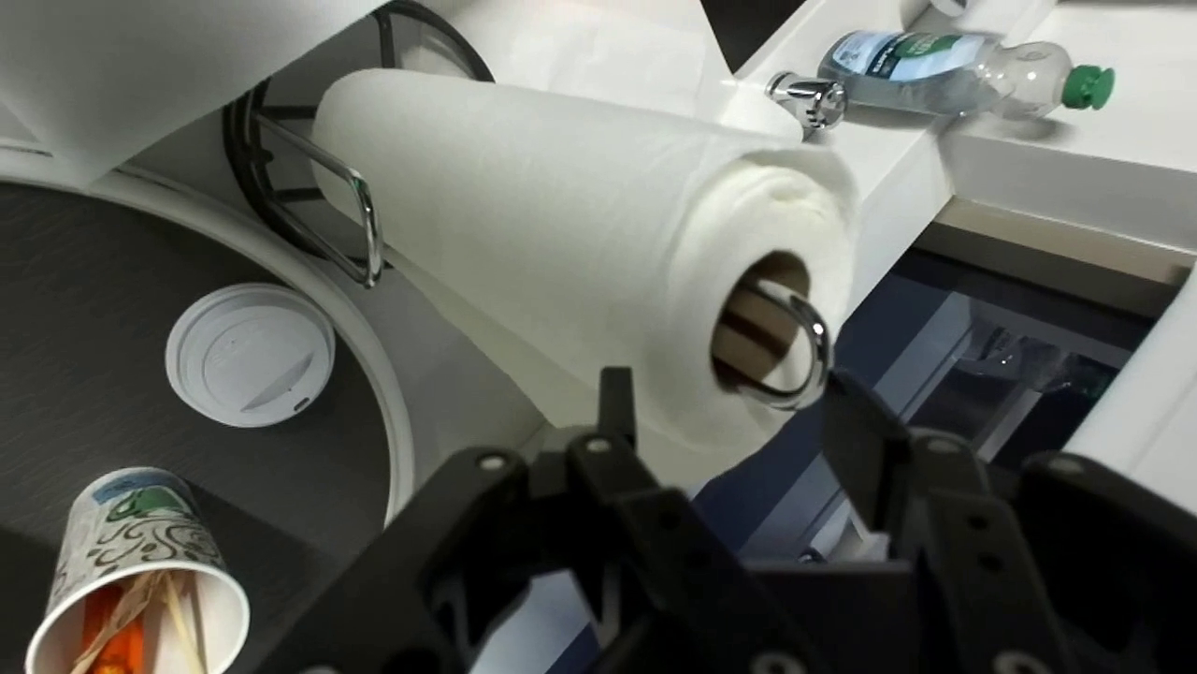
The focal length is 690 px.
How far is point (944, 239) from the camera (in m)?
0.691
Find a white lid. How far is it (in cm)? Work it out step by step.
Pixel: (251, 343)
Endpoints: (250, 284), (250, 427)
Span in pixels = 427 - 284 = 143 px
Physical span ~ 8.8 cm
Depth = focal length * physical span / span in pixels = 690 * 8.8 / 143 = 42.5 cm
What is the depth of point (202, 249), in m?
0.379
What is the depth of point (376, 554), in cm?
9.4
